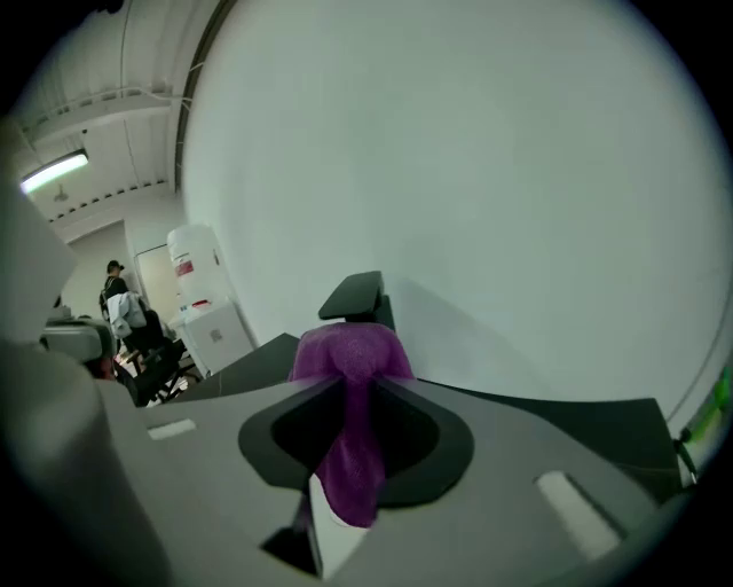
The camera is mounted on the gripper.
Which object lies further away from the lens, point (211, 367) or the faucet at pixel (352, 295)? Point (211, 367)
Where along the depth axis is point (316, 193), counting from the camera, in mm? ~247 mm
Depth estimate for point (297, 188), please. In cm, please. ~26.6 cm
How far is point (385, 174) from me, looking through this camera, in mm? ~183 mm
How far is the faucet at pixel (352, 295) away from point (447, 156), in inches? ~6.8 in
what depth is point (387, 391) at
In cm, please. ~9.3 cm
